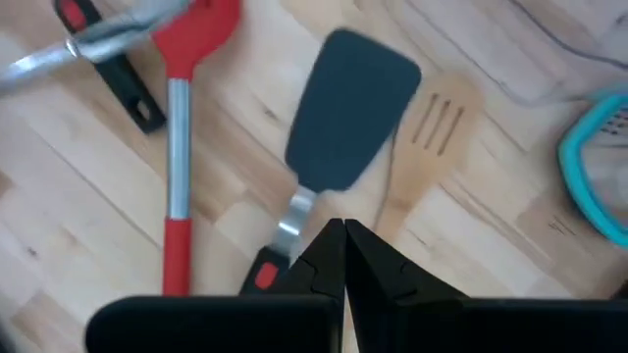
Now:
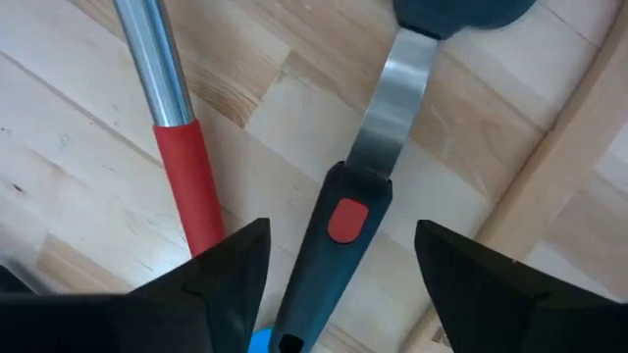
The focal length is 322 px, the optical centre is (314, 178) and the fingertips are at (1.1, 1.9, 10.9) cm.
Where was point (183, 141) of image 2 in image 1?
[180, 228]
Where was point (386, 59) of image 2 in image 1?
[292, 197]
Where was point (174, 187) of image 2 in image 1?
[166, 255]
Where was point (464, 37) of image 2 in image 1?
[328, 193]
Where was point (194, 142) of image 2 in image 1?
[186, 230]
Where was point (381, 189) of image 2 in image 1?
[285, 259]
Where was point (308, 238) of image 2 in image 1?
[244, 287]
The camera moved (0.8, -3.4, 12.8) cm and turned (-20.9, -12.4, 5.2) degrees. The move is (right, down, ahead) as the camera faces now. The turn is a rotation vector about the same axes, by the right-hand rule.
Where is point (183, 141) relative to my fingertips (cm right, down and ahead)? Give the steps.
Same point in image 1: (180, 228)
Lens distortion: small
With the camera's turn undone = (180, 228) rotated by (20.9, 12.4, -5.2) degrees = (256, 118)
Disparity in x = 256 - 183 = 73 px
Pixels from centre = 256 - 314 = -58 px
Depth = (focal length * move right - pixels from centre * move ahead) / disparity = (322 * 0.8 - (-58) * 12.8) / 73 = (257.6 - (-742.4)) / 73 = 1000 / 73 = 13.7 cm
Right of the camera = (x - centre x) * depth / focal length = (183 - 314) * 13.7 / 322 = -5.6 cm
Down from the camera = (y - centre y) * depth / focal length = (141 - 178) * 13.7 / 322 = -1.6 cm
Offset = (right, down, depth) - fingertips = (-5.6, -1.6, 13.7) - (1.1, 1.9, 10.9) = (-6.7, -3.5, 2.8) cm
Between the fingers? no
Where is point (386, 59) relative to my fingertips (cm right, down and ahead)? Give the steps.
Same point in image 1: (292, 197)
Lens distortion: small
With the camera's turn undone = (292, 197) rotated by (20.9, 12.4, -5.2) degrees = (360, 74)
Disparity in x = 360 - 386 = -26 px
Pixels from centre = 360 - 314 = 46 px
Depth = (focal length * move right - pixels from centre * move ahead) / disparity = (322 * 0.8 - 46 * 12.8) / (-26) = (257.6 - 588.8) / (-26) = -331.2 / (-26) = 12.7 cm
Right of the camera = (x - centre x) * depth / focal length = (386 - 314) * 12.7 / 322 = 2.8 cm
Down from the camera = (y - centre y) * depth / focal length = (59 - 178) * 12.7 / 322 = -4.7 cm
Offset = (right, down, depth) - fingertips = (2.8, -4.7, 12.7) - (1.1, 1.9, 10.9) = (1.7, -6.6, 1.8) cm
Between the fingers? no
